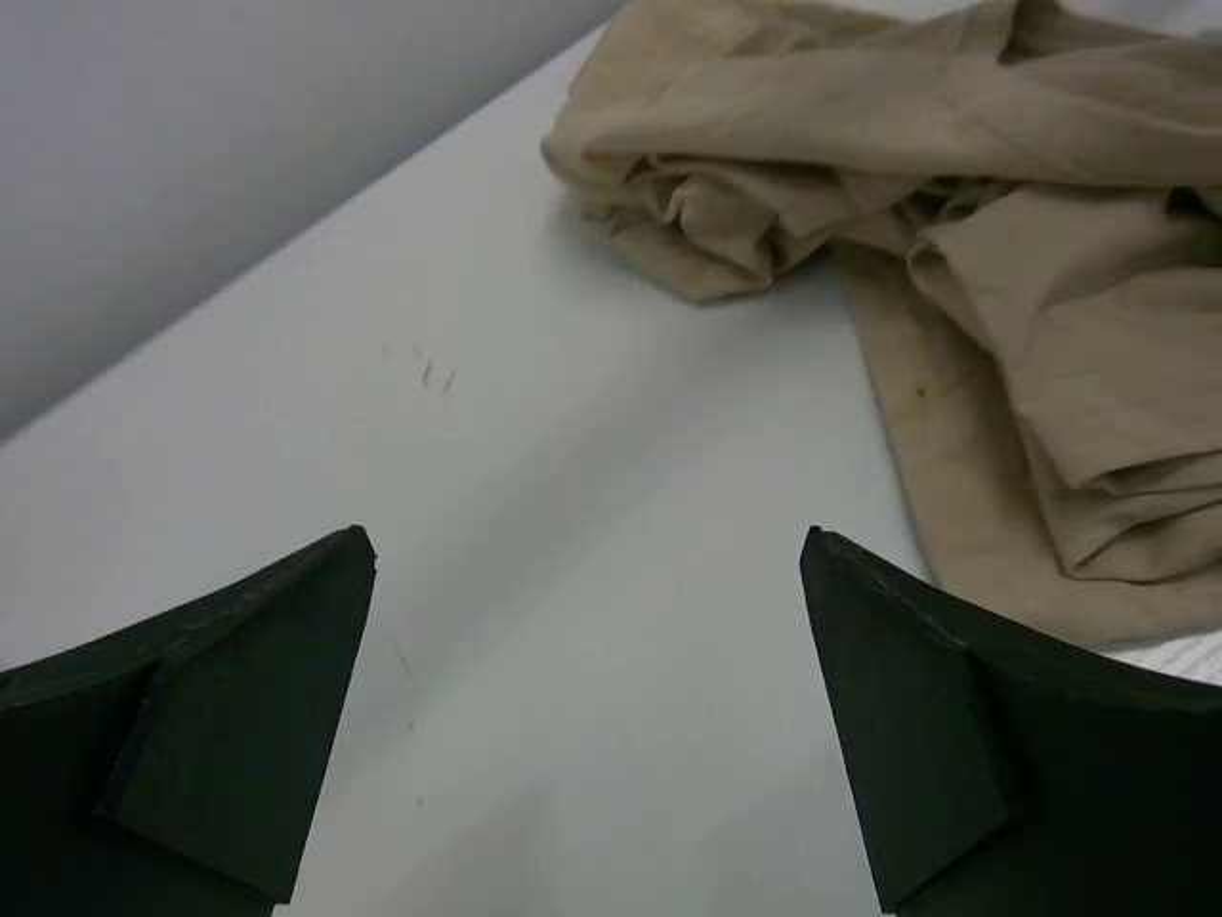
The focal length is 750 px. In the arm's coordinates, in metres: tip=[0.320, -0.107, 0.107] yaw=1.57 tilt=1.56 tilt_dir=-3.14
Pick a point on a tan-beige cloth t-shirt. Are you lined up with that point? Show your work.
Tan-beige cloth t-shirt: pixel (1003, 163)
Spot straight below the gripper: (725, 727)
Error right in the image ≈ 0.121 m
Error up in the image ≈ 0.133 m
Image right, in the arm's axes = (cos(yaw), sin(yaw)) = (cos(1.57), sin(1.57)) = (0.001, 1.000)
Image up, in the arm's axes = (-sin(yaw), cos(yaw)) = (-1.000, 0.001)
Move = error right × image right + error up × image up = 0.121 × (0.001, 1.000) + 0.133 × (-1.000, 0.001) = (-0.133, 0.121) m
Target = tip + move = (0.320, -0.107) + (-0.133, 0.121) = (0.187, 0.014) m
Length of the move = √((-0.133)² + 0.121²) = 0.180 m
Lined up (within 0.02 m)? 0.180 ≥ 0.02, so no
